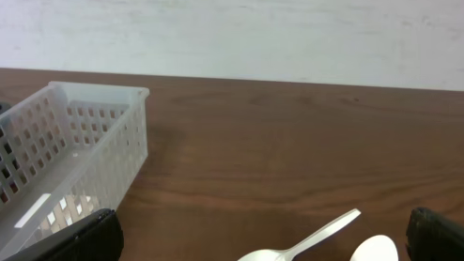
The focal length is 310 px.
### Say whether the white basket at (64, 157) is left of the gripper. Reply YES or NO.
YES

### Camera distance of the white basket?
Around 37.9 centimetres

